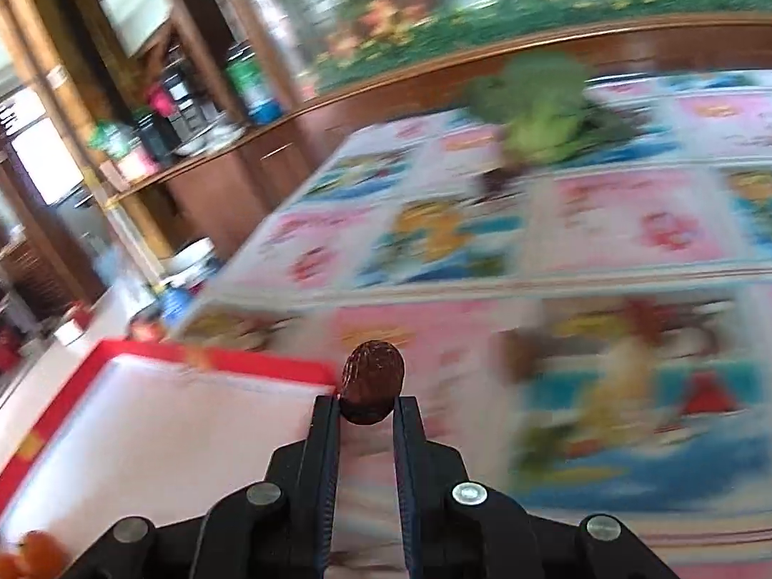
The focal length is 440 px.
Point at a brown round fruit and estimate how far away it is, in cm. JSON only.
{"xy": [372, 374], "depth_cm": 12.2}
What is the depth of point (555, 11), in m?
0.924
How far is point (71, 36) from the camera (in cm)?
142.1
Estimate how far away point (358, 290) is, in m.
0.316
